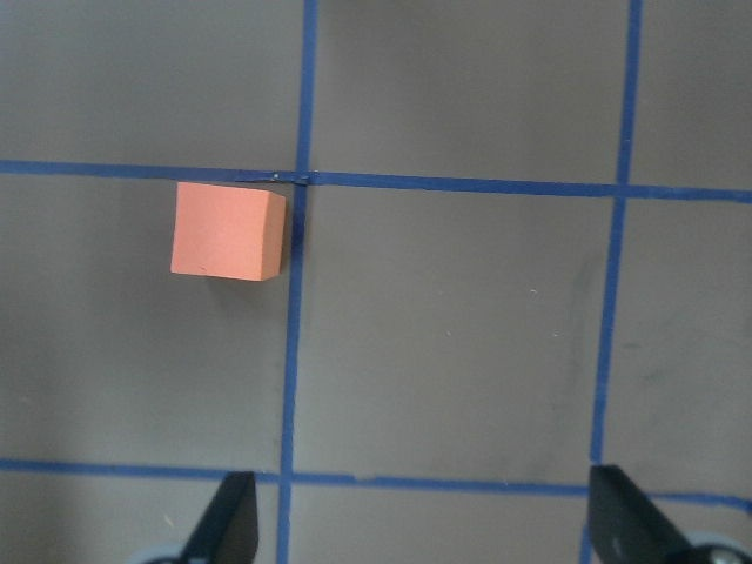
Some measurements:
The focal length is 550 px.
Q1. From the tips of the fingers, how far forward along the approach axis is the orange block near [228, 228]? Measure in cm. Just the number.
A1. 20.6

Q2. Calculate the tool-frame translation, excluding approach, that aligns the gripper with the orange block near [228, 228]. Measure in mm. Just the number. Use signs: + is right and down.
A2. -112, -73

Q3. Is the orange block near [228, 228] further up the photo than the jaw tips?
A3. yes

